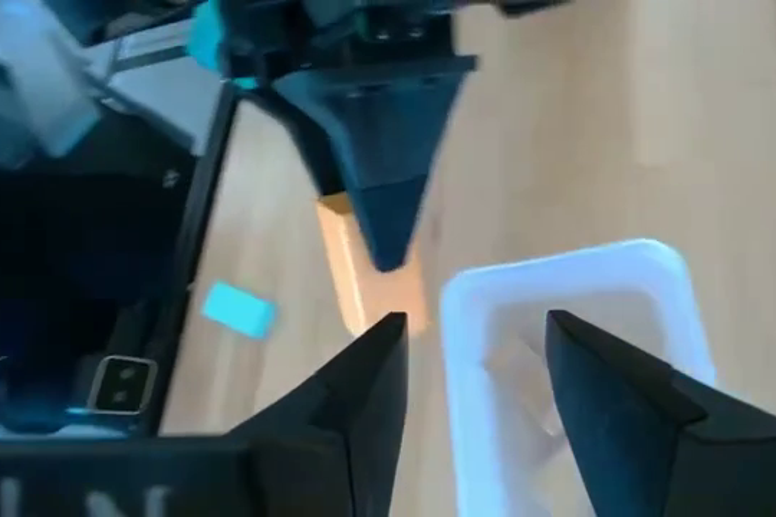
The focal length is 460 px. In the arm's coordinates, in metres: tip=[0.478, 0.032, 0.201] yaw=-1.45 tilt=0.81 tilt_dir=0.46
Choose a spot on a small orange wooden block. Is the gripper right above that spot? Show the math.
Small orange wooden block: at (375, 293)
Where the gripper would land: (570, 405)
Gap right in the picture ≈ -0.057 m
Gap up in the picture ≈ 0.033 m
Picture right, in the arm's axes = (cos(yaw), sin(yaw)) = (cos(-1.45), sin(-1.45)) = (0.121, -0.993)
Picture up, in the arm's axes = (-sin(yaw), cos(yaw)) = (0.993, 0.121)
Move = gap right × picture right + gap up × picture up = -0.057 × (0.121, -0.993) + 0.033 × (0.993, 0.121) = (0.026, 0.061) m
Target = tip + move = (0.478, 0.032) + (0.026, 0.061) = (0.504, 0.093) m
Distance to move = √(0.026² + 0.061²) = 0.066 m
Lined up (within 0.02 m)? 0.066 ≥ 0.02, so no
